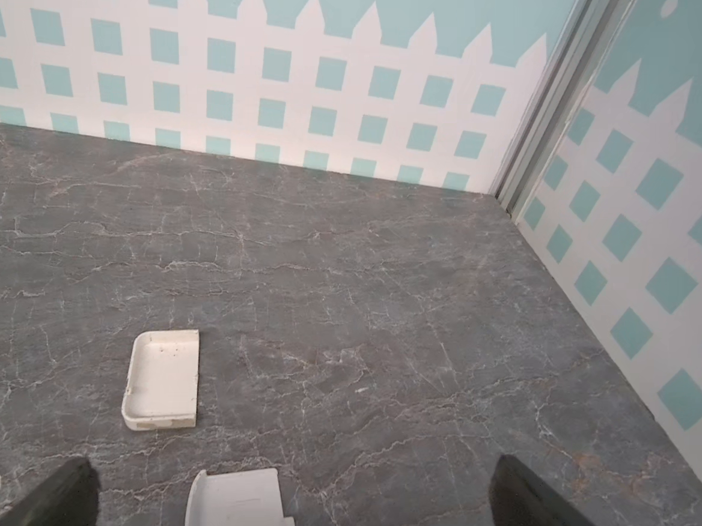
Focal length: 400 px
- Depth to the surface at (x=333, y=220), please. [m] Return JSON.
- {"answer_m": 0.385}
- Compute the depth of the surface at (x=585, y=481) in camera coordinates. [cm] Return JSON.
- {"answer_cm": 24.4}
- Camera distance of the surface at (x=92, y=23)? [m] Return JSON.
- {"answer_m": 0.381}
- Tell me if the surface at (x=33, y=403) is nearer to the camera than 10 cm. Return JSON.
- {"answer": false}
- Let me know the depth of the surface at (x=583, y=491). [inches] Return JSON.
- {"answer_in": 9.4}
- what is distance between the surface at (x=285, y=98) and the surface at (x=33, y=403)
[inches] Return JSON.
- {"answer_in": 14.5}
